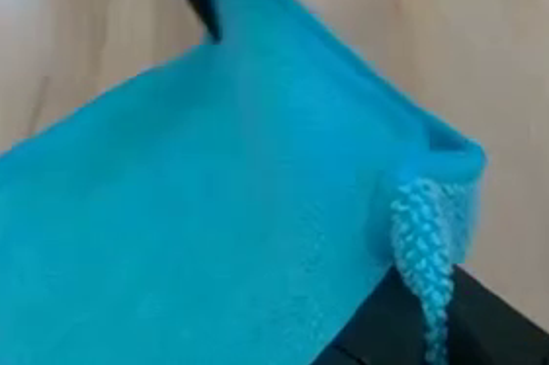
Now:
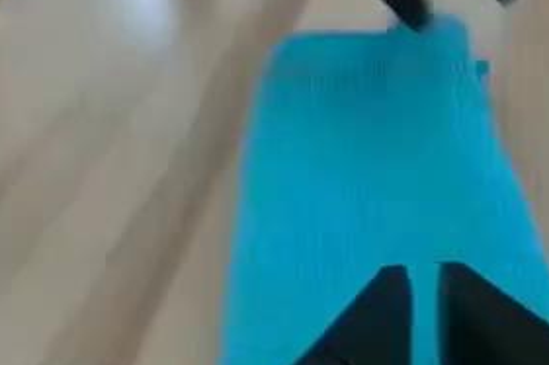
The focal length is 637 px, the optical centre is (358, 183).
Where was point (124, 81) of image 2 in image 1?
[71, 62]
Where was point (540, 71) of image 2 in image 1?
out of view
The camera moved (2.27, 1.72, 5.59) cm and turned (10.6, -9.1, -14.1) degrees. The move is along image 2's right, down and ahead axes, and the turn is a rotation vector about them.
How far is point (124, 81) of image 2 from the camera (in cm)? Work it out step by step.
Same point in image 1: (71, 62)
Lens distortion: small
Without the rotation = (71, 62) rotated by (-10.6, 9.1, 14.1) degrees = (211, 134)
Parallax in x = 211 - 124 = 87 px
Pixels from centre = 211 - 358 = -147 px
Depth = (focal length * move right - pixels from centre * move ahead) / parallax = (637 * 2.27 - (-147) * 5.59) / 87 = (1445.99 - (-821.73)) / 87 = 2267.72 / 87 = 26.1 cm
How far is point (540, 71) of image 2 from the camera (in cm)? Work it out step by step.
Same point in image 1: out of view, so can't triangulate
Estimated depth ≈ 25.7 cm
